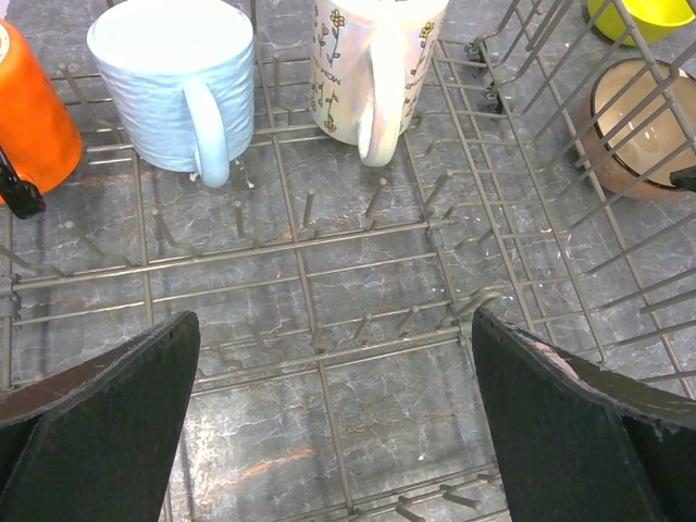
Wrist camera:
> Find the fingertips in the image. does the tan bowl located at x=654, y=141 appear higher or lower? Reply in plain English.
The tan bowl located at x=654, y=141 is higher in the image.
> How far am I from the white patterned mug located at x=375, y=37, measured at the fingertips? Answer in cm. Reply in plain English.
approx 20.8 centimetres
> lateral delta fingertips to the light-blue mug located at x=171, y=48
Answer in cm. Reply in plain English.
9.8 centimetres left, approximately.
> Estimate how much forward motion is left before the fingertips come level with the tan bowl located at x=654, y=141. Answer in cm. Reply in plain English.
I'd say 29.0 centimetres.
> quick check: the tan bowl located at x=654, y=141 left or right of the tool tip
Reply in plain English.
Should be right.
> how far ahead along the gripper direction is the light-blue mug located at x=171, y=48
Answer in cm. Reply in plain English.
It's 19.8 centimetres.
